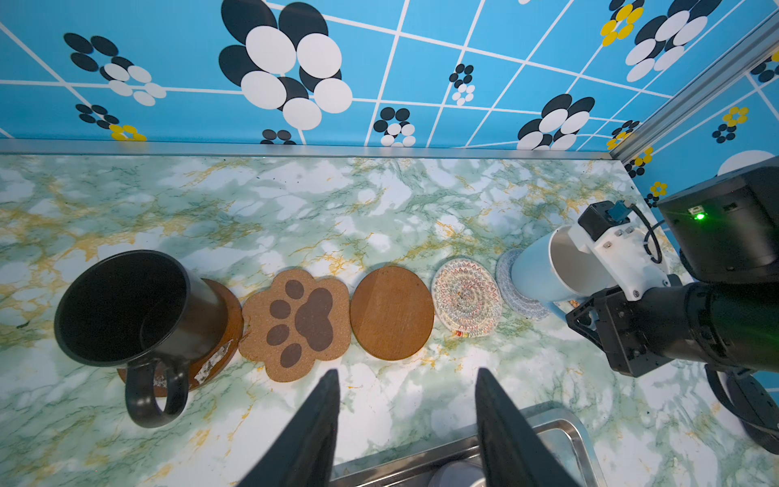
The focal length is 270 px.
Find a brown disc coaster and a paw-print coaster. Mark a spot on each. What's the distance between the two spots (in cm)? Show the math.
Brown disc coaster: pixel (393, 315), depth ≈ 34.8 cm
Paw-print coaster: pixel (296, 317), depth ≈ 32.5 cm
Gap in the image plane ≈ 11.6 cm
Depth gap = 34.8 − 32.5 = 2.3 cm
Distance = √(gap in the image plane² + depth gap²) = √(11.6² + 2.3²) = 11.8 cm
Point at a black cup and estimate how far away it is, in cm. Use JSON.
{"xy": [142, 313], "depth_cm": 27.0}
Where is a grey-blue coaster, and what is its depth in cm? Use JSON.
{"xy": [523, 305], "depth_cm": 40.0}
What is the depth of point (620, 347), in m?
0.242
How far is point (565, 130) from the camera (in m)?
0.583
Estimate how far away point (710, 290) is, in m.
0.197
